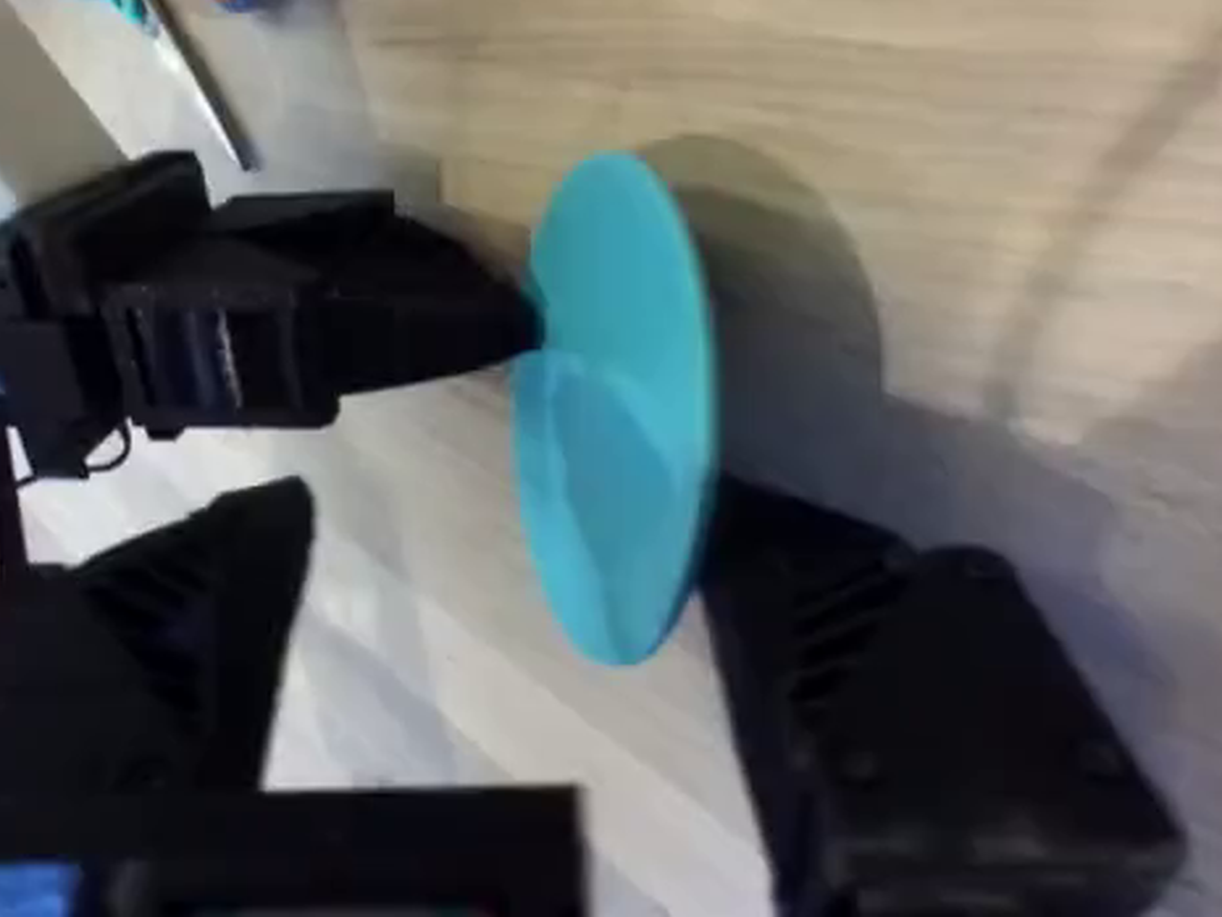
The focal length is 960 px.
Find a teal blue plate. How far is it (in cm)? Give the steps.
Pixel: (616, 390)
Opposite edges: (614, 153), (614, 663)
Size in pixels = 663 − 153 = 510 px
Physical size ≈ 10.9 cm
Distance = focal length × physical size / size in pixels = 960 × 10.9 / 510 = 20.5 cm
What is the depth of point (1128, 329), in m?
0.161
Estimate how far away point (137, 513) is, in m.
0.554
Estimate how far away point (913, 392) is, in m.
0.191
